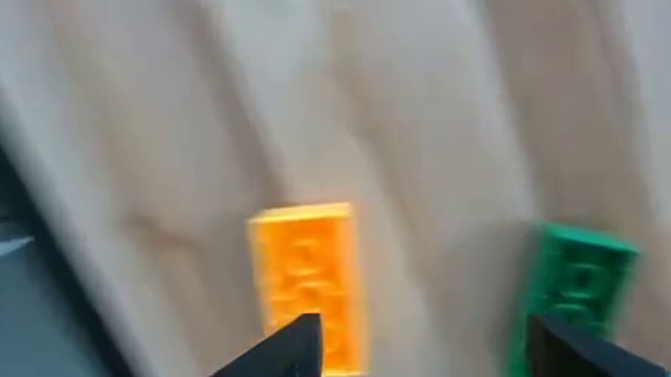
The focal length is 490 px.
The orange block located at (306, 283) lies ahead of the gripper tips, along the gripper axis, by 7 centimeters.
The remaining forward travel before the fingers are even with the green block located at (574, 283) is 7 centimeters.
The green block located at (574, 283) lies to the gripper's right.
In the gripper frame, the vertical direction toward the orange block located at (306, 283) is down.
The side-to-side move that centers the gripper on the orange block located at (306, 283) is 4 centimeters to the left.
